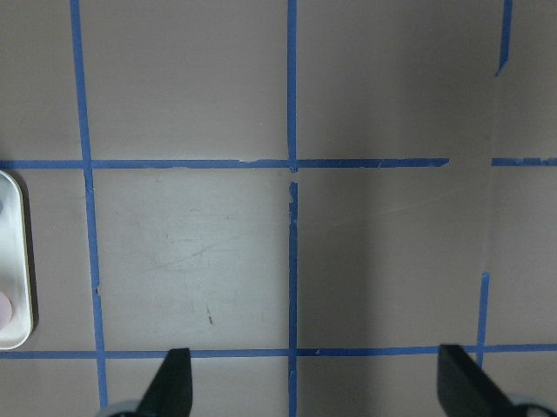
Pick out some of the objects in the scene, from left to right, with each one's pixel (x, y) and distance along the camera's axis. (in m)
1. pink round object: [5, 305], 0.476 m
2. white tray: [14, 270], 0.481 m

